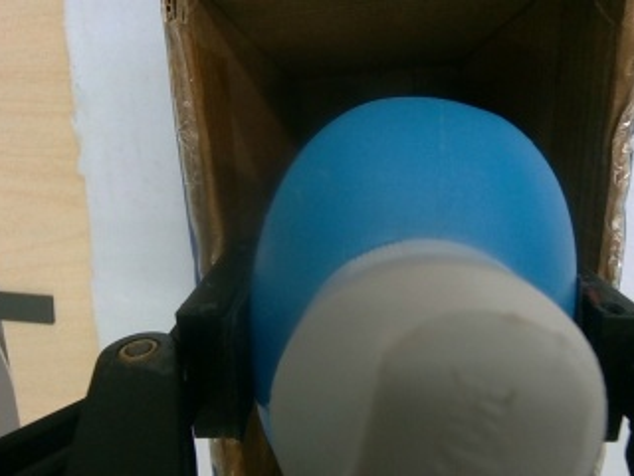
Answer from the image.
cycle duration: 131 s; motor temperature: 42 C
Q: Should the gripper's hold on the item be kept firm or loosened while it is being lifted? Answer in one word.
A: Firm
Q: Which is the far one, the spot at 617,96 or the point at 226,149?
A: the point at 226,149
Q: What is the distance between the camera and the spot at 587,100, in cm? Roughly is fine.
A: 10 cm
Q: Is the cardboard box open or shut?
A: It is open
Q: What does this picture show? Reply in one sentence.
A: A black gripper holds a rounded blue object with a pale grey end over a brown cardboard box on a table.
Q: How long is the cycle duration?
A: The cycle duration is 131 s.
